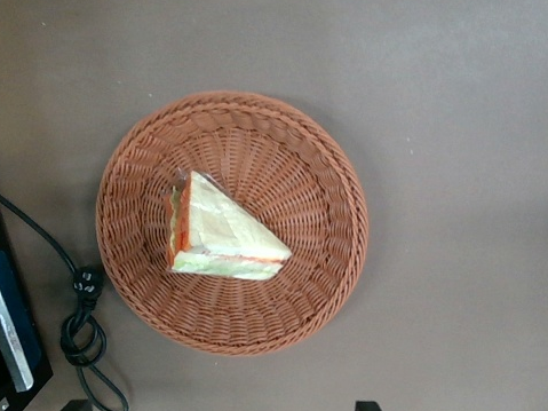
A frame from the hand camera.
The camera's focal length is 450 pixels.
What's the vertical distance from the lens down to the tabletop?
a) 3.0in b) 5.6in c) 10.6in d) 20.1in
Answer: d
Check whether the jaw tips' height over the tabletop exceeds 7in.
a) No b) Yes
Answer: b
